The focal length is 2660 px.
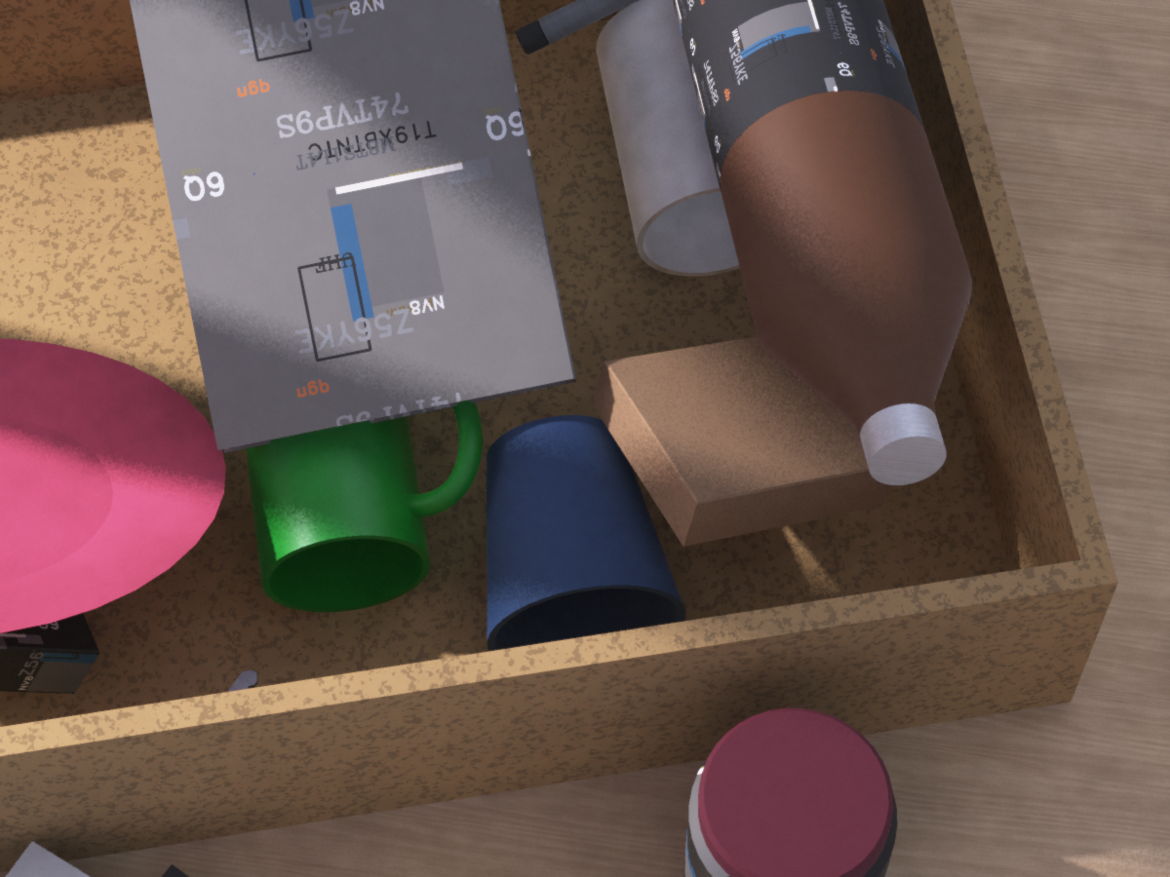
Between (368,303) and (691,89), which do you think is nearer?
(368,303)

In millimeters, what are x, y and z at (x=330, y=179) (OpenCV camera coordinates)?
(-106, -108, 1109)

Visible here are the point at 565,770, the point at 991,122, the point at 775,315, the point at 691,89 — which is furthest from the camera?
the point at 991,122

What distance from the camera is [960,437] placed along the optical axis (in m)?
1.194

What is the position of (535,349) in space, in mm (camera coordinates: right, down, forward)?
(-20, -37, 1106)

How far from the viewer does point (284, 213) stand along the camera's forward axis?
3.636ft

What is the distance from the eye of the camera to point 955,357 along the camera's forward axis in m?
1.208

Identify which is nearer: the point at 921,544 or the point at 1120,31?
the point at 921,544

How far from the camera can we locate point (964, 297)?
3.437 feet

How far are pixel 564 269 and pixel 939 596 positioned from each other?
29.2 centimetres

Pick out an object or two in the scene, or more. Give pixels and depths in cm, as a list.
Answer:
- box [732, 440]: 109.7 cm
- cup [569, 538]: 108.3 cm

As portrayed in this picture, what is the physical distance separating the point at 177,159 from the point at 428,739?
0.265 metres

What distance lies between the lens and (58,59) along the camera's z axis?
126.3cm

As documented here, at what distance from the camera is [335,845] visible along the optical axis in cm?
110.9

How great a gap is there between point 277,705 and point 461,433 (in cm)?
16.5

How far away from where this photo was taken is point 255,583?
1163 millimetres

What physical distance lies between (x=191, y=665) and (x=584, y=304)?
0.812 ft

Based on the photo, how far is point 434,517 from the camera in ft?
3.862
